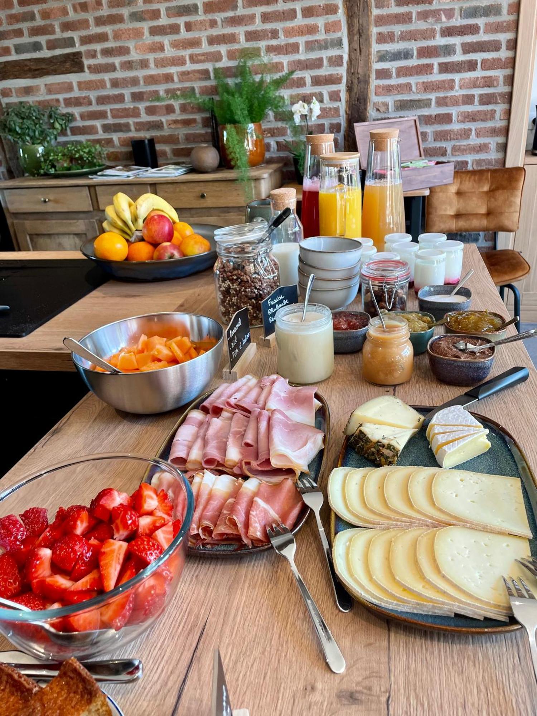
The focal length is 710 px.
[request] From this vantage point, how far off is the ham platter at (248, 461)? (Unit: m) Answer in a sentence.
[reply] The estimated depth of the ham platter at (248, 461) from the camera is 0.958 meters.
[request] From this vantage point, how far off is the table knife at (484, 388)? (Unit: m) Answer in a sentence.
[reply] The estimated depth of the table knife at (484, 388) from the camera is 1.086 meters.
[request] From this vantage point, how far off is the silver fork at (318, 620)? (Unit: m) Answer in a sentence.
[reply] The estimated depth of the silver fork at (318, 620) from the camera is 0.768 meters.
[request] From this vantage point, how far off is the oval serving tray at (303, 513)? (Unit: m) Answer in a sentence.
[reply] The estimated depth of the oval serving tray at (303, 513) from the camera is 0.884 meters.
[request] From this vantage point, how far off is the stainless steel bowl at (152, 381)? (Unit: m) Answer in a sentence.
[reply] The estimated depth of the stainless steel bowl at (152, 381) from the camera is 1.070 meters.
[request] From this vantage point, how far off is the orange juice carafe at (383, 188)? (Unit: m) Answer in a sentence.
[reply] The estimated depth of the orange juice carafe at (383, 188) from the camera is 1.601 meters.
